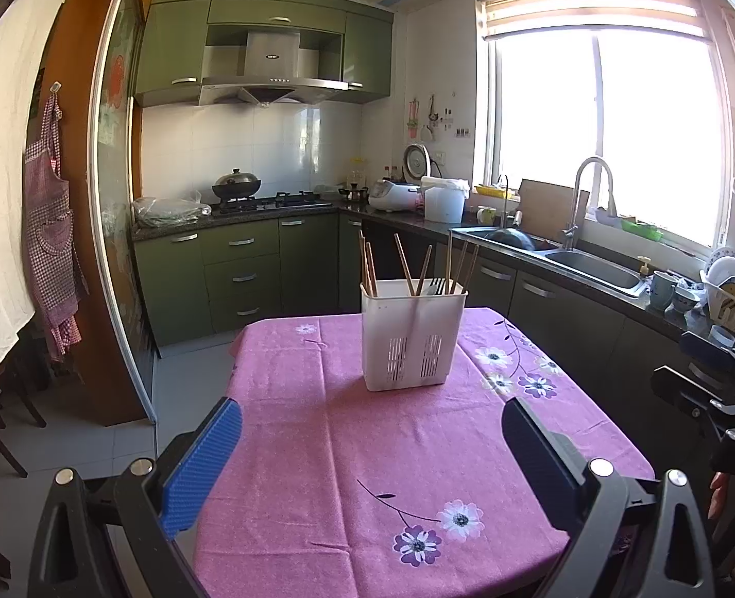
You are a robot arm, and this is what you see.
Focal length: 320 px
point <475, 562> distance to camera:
0.2 m
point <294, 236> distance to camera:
1.9 m
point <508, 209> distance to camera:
1.5 m
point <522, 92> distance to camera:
1.4 m
